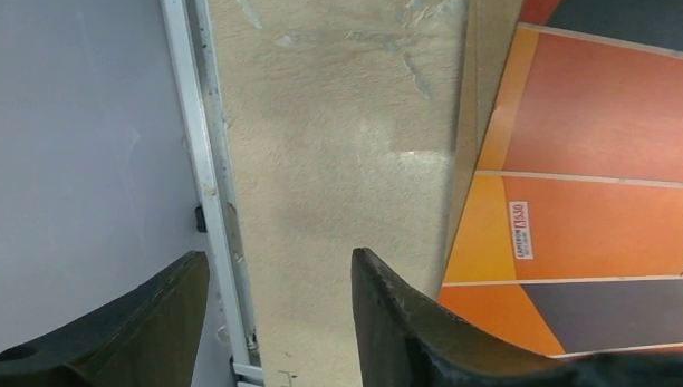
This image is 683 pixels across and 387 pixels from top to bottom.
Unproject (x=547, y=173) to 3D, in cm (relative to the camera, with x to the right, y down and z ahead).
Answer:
(6.9, -0.7, 16.6)

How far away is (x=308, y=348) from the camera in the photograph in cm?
24.3

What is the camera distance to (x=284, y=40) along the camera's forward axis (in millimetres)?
166

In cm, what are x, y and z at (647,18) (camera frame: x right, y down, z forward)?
(8.4, -4.9, 13.7)

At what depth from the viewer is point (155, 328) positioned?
3.63 inches

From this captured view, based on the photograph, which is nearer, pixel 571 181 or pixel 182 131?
pixel 571 181

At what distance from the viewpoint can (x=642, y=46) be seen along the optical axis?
0.141 meters

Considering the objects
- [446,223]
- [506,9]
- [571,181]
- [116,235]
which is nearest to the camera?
[506,9]

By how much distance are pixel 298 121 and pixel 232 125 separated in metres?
0.028

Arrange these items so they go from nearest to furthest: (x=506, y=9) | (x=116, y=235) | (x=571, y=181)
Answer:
1. (x=506, y=9)
2. (x=571, y=181)
3. (x=116, y=235)

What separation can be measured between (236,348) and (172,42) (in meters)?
0.181

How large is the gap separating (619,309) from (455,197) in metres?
0.074

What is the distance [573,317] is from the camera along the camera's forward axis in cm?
19.3

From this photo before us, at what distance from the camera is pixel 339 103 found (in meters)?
0.172

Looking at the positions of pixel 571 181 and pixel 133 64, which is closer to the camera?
pixel 571 181

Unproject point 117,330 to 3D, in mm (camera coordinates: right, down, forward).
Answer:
(-39, 24, 81)

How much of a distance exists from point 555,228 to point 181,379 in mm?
134

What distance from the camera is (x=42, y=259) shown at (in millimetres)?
170

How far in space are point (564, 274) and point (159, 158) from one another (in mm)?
178

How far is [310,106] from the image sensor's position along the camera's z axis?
176mm

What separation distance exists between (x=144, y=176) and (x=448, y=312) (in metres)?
0.167

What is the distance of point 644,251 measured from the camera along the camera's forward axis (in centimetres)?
17.2

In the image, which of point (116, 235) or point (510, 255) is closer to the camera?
point (510, 255)
